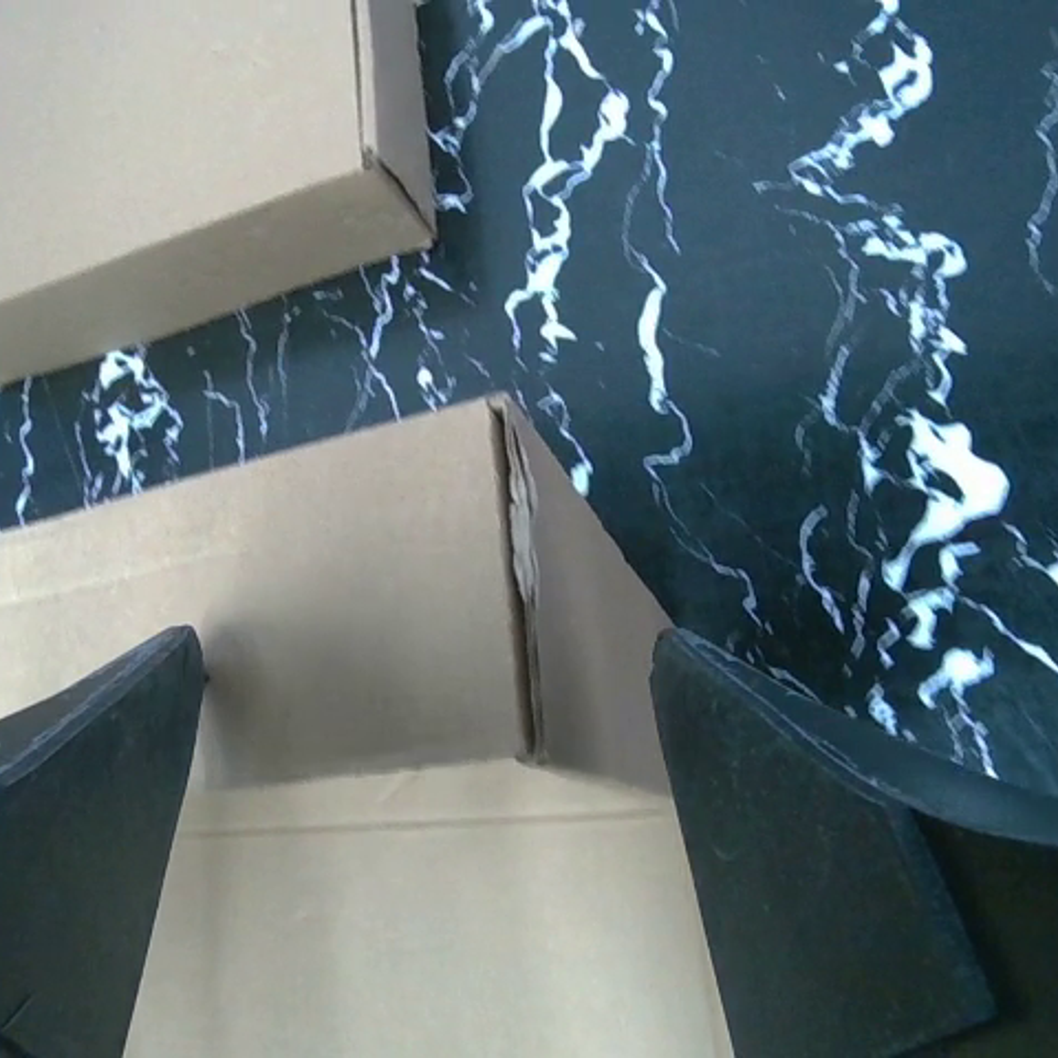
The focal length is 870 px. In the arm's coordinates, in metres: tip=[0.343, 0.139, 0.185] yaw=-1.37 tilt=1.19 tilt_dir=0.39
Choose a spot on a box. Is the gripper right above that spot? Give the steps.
Box: at (153, 166)
Spot straight below the gripper: (423, 650)
Offset right in the image ≈ -0.170 m
Offset up in the image ≈ 0.227 m
Image right, in the arm's axes = (cos(yaw), sin(yaw)) = (cos(-1.37), sin(-1.37)) = (0.199, -0.980)
Image up, in the arm's axes = (-sin(yaw), cos(yaw)) = (0.980, 0.199)
Move = offset right × image right + offset up × image up = -0.170 × (0.199, -0.980) + 0.227 × (0.980, 0.199) = (0.189, 0.212) m
New position = tip + move = (0.343, 0.139) + (0.189, 0.212) = (0.532, 0.351) m
Distance to move = √(0.189² + 0.212²) = 0.284 m
Lined up (within 0.02 m)? 0.284 ≥ 0.02, so no
